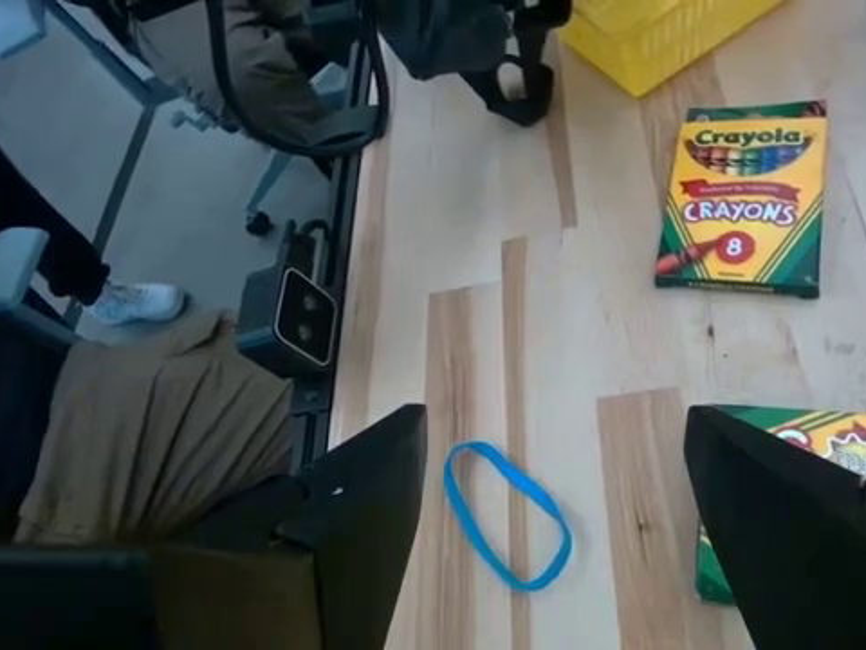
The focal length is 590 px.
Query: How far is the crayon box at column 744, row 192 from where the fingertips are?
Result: roughly 8.8 inches
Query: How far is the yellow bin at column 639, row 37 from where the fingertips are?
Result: roughly 10.9 inches
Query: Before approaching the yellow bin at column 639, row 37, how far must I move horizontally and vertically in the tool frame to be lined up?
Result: 2.5 inches right, then 3.6 inches up
